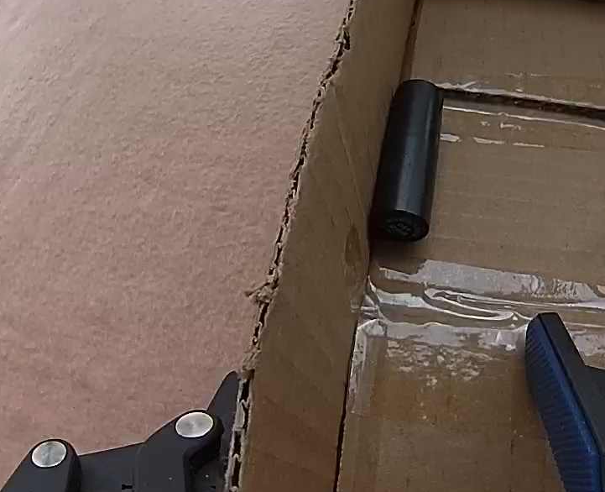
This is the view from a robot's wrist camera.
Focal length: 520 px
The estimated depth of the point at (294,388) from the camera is 3.4 inches.
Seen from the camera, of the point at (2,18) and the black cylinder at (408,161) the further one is the point at (2,18).
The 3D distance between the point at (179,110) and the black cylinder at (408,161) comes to 3.9 inches.
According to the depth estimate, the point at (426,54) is 7.1 inches from the camera.
